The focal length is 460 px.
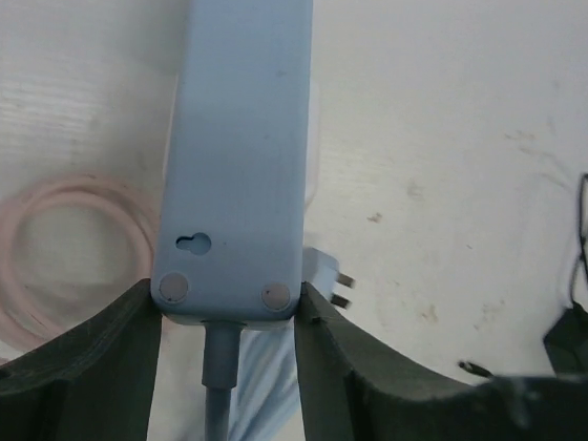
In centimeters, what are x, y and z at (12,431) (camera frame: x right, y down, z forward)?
(-3.4, 2.6, 5.0)

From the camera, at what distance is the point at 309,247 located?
0.964 ft

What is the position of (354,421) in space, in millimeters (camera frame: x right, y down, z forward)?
(8, 27, 61)

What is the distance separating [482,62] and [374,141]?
0.370 feet

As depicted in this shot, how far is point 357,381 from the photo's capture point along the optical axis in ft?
0.226

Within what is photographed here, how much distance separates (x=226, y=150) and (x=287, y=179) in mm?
20

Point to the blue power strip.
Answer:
(236, 138)

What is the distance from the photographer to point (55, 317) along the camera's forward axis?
0.218 m

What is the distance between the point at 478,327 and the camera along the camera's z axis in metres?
0.388

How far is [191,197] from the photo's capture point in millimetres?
129

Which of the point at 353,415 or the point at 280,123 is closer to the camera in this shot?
the point at 353,415

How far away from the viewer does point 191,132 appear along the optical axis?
0.440 ft

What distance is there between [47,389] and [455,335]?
14.19 inches

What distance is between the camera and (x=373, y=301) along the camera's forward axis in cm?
32.8

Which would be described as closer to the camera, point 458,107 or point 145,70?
point 145,70

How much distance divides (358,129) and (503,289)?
0.201m

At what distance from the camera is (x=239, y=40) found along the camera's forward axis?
0.475ft

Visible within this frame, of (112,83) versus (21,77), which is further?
(112,83)
